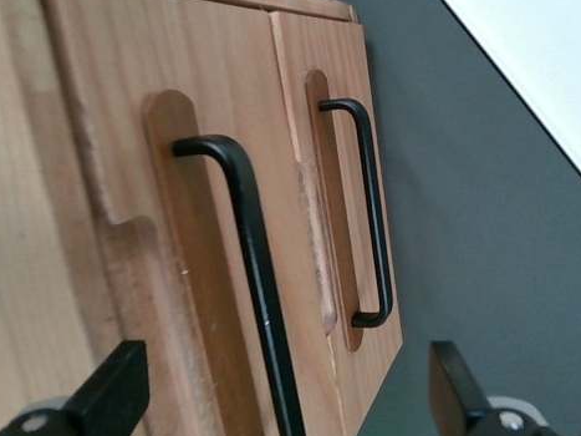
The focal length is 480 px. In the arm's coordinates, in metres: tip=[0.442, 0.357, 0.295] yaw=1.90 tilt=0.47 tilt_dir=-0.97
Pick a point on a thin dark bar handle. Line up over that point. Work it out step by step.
Thin dark bar handle: pixel (291, 421)
Where the gripper would land: (456, 163)
Offset right in the image: about -0.019 m
Offset up in the image: about -0.063 m
Image right, in the arm's axes = (cos(yaw), sin(yaw)) = (cos(1.90), sin(1.90)) = (-0.323, 0.946)
Image up, in the arm's axes = (-sin(yaw), cos(yaw)) = (-0.946, -0.323)
Move = offset right * image right + offset up * image up = -0.019 * (-0.323, 0.946) + (-0.063) * (-0.946, -0.323) = (0.066, 0.002) m
Target = tip + move = (0.442, 0.357) + (0.066, 0.002) = (0.508, 0.359) m
Distance to move = sqrt(0.066^2 + 0.002^2) = 0.066 m
Lined up to begin with (within 0.02 m)? 0.066 >= 0.02, so no
